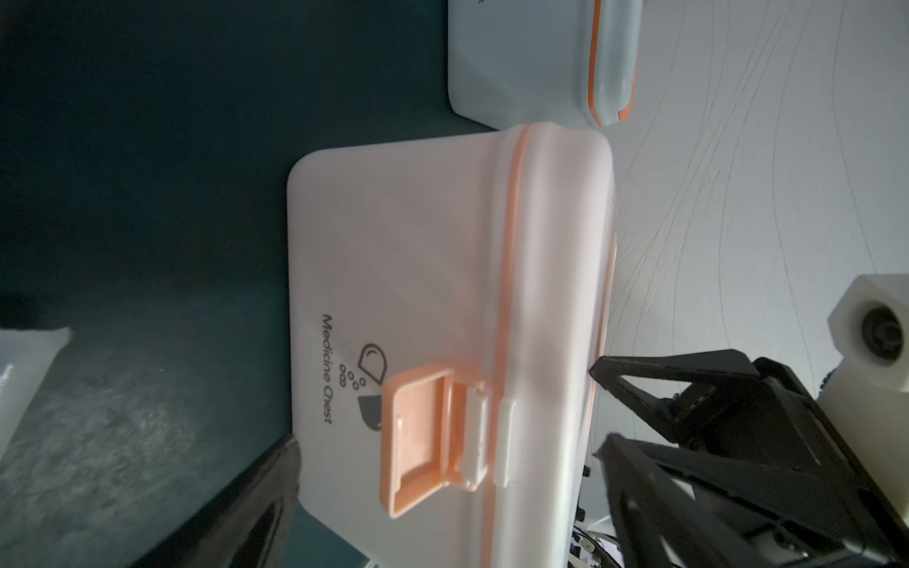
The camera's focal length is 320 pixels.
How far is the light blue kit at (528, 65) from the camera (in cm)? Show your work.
Physical size: about 15.0 cm
Edges: (447, 65), (635, 65)
Apparent size = 635 - 447 = 188 px
Depth = focal length * physical size / apparent size = 320 * 15.0 / 188 = 25.5 cm
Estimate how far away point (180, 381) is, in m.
0.135
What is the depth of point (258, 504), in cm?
7.5
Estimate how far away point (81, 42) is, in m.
0.100
